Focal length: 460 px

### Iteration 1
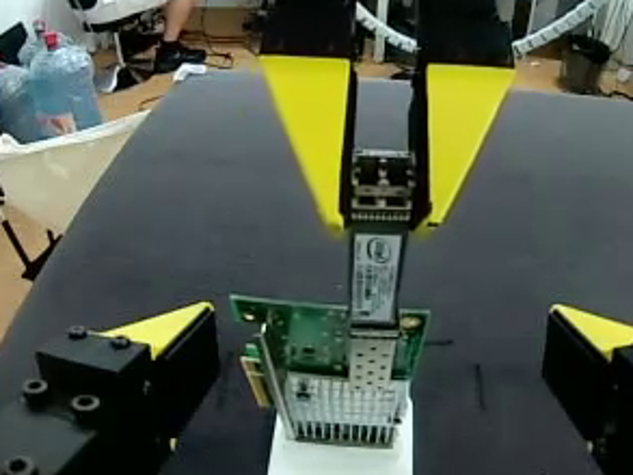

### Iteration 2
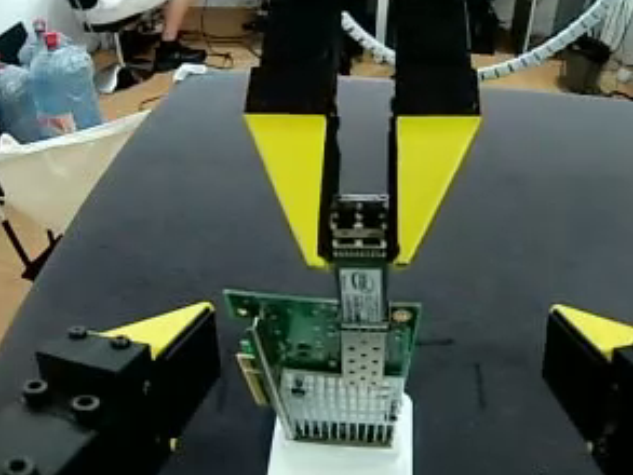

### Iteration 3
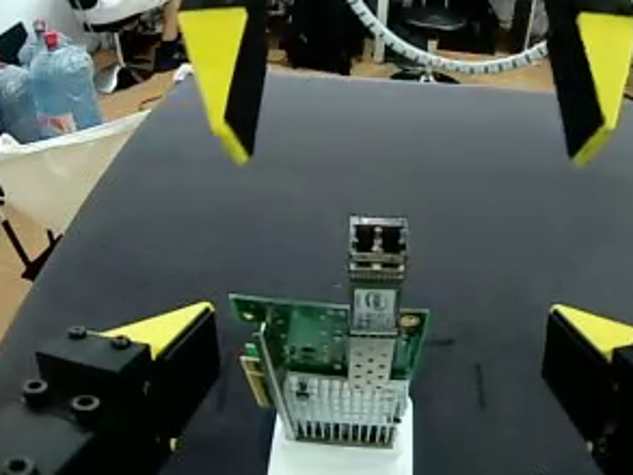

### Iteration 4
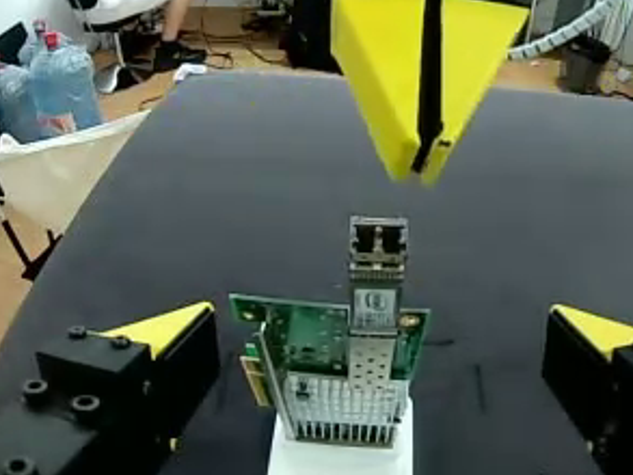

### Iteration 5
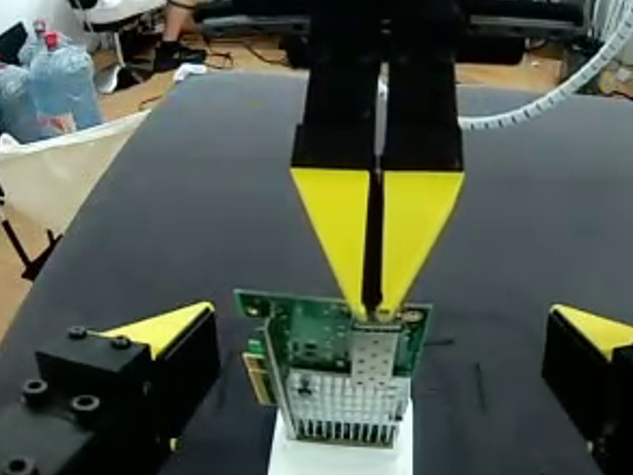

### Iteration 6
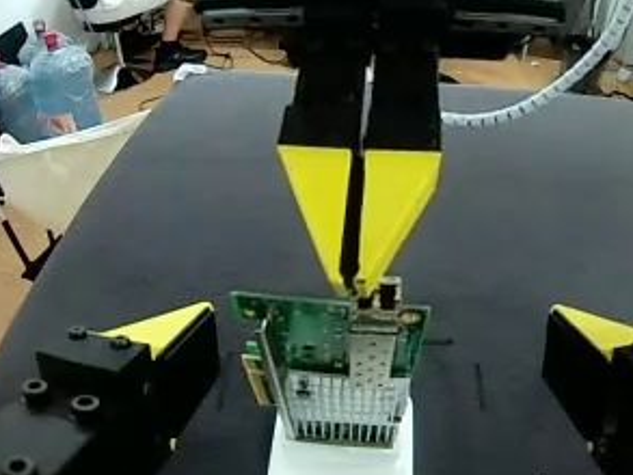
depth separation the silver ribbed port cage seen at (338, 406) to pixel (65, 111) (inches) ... 57.6
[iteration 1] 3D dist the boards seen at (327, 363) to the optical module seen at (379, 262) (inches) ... 2.4
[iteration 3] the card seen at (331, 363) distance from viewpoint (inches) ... 6.6
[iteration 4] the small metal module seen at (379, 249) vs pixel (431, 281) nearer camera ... small metal module seen at (379, 249)
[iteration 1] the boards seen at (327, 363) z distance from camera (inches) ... 6.7
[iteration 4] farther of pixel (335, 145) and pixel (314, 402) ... pixel (335, 145)
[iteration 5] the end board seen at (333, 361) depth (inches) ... 6.7
